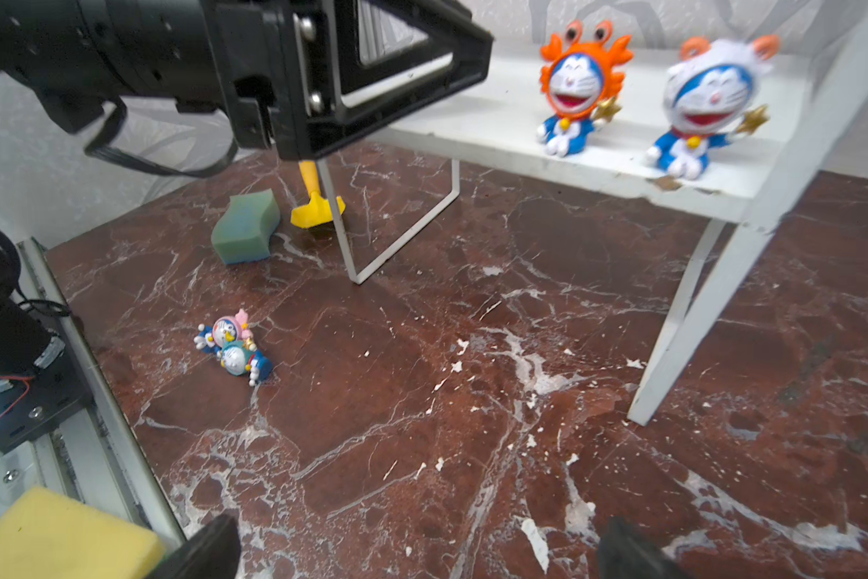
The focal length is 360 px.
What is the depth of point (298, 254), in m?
0.449
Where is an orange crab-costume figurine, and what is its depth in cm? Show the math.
Position in the image: (582, 84)
Opposite edges: (541, 86), (619, 90)
Size in the image = sqrt((619 - 541)^2 + (90 - 86)^2) = 78 px
Physical size: about 3.5 cm
Depth = focal length * physical size / size in the image = 360 * 3.5 / 78 = 16.2 cm
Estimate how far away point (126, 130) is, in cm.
59.1
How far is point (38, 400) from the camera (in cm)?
32.6
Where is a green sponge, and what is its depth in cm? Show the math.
Position in the image: (245, 227)
Opposite edges: (211, 233), (279, 222)
Size in the image = sqrt((279 - 211)^2 + (233 - 222)^2) = 69 px
Physical size: about 8.3 cm
Depth = focal length * physical size / size in the image = 360 * 8.3 / 69 = 43.3 cm
